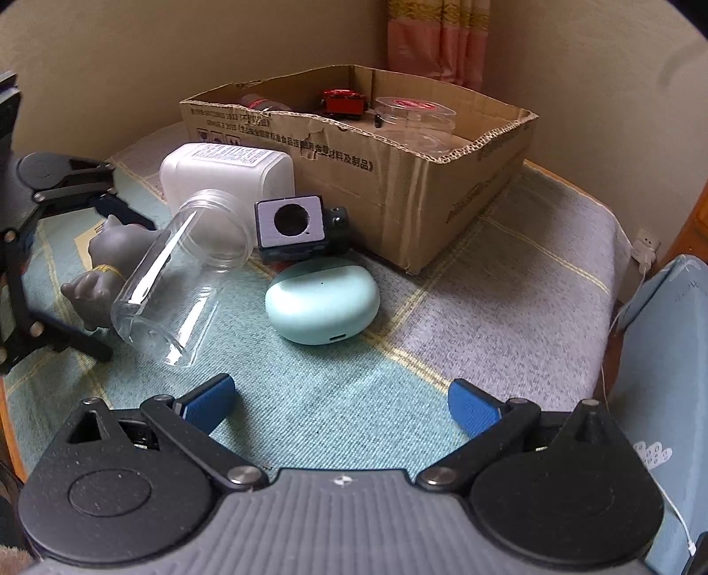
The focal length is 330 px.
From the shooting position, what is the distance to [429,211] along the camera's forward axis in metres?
0.153

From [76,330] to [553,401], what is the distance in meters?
0.256

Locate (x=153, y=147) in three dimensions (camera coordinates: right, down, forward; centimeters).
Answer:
(-23.8, -19.9, 33.6)

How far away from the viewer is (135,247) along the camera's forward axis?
0.536 feet

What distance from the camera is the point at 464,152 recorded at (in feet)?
0.485

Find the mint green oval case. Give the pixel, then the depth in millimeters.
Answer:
(323, 305), 155 millimeters

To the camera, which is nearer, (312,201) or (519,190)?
(312,201)

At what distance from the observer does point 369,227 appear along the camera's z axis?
0.185 m

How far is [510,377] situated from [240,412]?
0.448 ft

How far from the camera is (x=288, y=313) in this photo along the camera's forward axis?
0.153 m

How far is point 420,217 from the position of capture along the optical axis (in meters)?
0.157

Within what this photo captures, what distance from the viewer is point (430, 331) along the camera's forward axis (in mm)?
171

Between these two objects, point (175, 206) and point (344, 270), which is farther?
point (175, 206)

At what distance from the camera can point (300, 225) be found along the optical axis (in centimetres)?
16.1

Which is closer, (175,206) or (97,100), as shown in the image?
(175,206)

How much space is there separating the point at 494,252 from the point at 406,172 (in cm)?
10.7

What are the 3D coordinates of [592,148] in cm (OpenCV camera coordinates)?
(71.3, -44.2, 65.3)

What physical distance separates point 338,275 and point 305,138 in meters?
0.083
